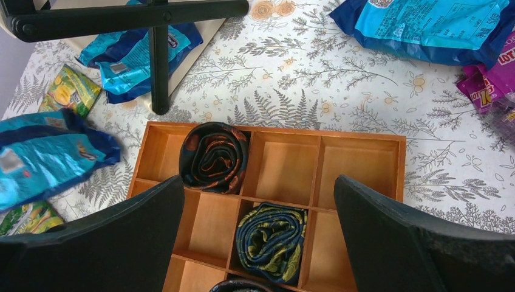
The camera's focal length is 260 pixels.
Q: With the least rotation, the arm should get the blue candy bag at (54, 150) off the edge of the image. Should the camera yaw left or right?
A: right
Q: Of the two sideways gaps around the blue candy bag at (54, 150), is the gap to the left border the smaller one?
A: yes
